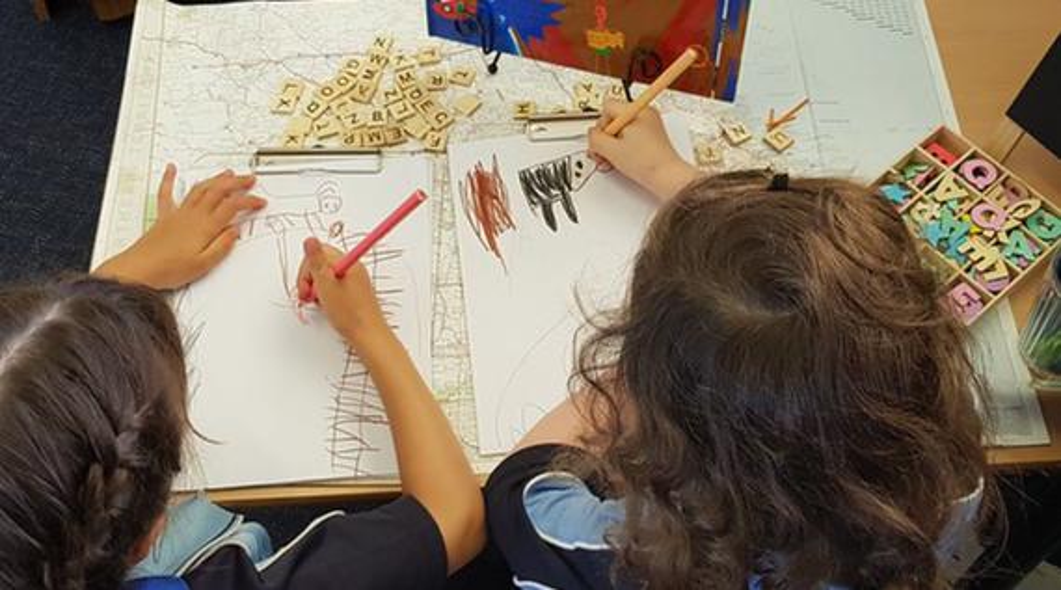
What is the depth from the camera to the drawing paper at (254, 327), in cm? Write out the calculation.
Opposite edges: (302, 172), (302, 482)
Physical size across the view: about 28.0 cm
Size in pixels = 482 - 172 = 310 px
Focal length: about 1060 px
Depth = focal length * physical size / size in pixels = 1060 * 28.0 / 310 = 95.7 cm
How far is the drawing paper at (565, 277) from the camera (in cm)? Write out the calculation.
Opposite edges: (474, 142), (504, 455)
Physical size across the view: about 29.6 cm
Size in pixels = sqrt((504 - 474)^2 + (455 - 142)^2) = 314 px
Depth = focal length * physical size / size in pixels = 1060 * 29.6 / 314 = 99.9 cm
